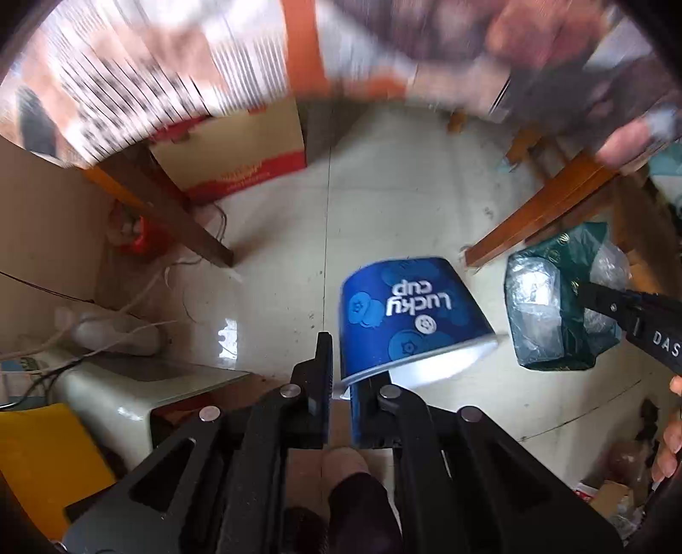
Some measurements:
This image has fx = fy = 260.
* **the point at (x=375, y=483)/the point at (x=214, y=297) farther from lens:** point at (x=214, y=297)
* **the point at (x=315, y=400) depth (cm):** 8
* **the point at (x=495, y=153) → the point at (x=307, y=478) length (cm):** 120
